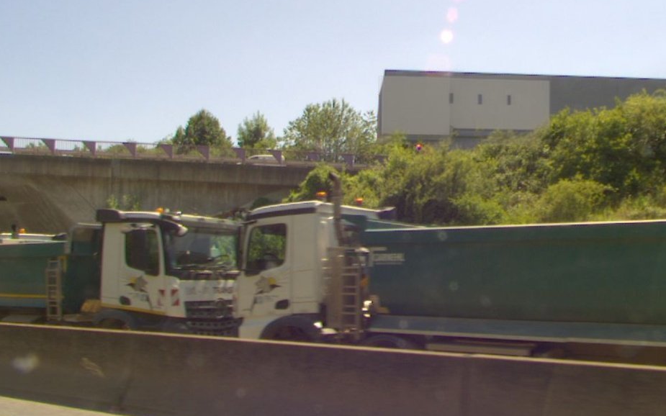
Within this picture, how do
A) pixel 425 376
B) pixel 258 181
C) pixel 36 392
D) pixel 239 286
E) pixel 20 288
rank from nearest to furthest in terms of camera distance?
pixel 425 376
pixel 36 392
pixel 239 286
pixel 20 288
pixel 258 181

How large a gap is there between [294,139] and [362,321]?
49.9m

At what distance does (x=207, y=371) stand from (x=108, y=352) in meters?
1.55

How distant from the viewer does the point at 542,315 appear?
907 centimetres

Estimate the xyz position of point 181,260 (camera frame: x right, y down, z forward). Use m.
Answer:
(-3.18, 1.07, 15.11)

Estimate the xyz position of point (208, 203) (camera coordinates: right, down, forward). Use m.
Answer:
(-7.88, -0.24, 45.86)

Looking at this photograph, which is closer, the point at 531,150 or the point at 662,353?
the point at 662,353

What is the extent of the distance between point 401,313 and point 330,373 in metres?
4.14

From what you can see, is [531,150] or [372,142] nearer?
[531,150]

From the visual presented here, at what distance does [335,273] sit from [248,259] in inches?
74.9

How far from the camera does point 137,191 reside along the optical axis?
45.9 meters

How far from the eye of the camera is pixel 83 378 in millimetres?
8241

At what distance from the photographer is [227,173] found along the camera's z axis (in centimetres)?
4489

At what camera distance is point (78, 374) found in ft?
27.3

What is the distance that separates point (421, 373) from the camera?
19.0 feet

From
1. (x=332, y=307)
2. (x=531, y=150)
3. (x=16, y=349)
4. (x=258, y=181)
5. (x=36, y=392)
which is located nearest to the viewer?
(x=36, y=392)

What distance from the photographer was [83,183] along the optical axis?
45876mm

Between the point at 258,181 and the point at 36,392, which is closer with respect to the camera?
the point at 36,392

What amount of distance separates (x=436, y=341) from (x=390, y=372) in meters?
4.76

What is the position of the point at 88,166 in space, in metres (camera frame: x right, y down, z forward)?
(-14.95, -2.38, 44.85)

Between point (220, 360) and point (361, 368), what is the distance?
5.53ft

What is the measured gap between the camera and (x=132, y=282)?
13.2 m

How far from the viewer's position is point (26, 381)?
8.72 meters
